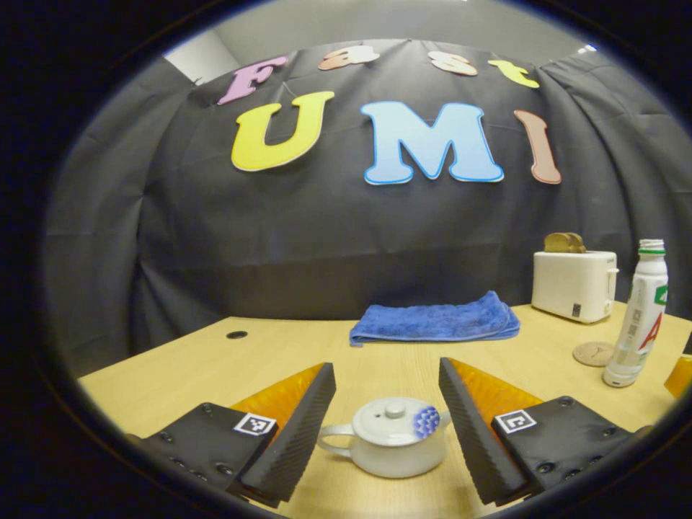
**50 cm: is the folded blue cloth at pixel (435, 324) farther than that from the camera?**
No

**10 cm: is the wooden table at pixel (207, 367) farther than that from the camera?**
Yes

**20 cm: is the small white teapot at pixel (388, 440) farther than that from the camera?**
No

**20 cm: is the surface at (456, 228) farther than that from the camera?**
Yes

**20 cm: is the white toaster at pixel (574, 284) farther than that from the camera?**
Yes

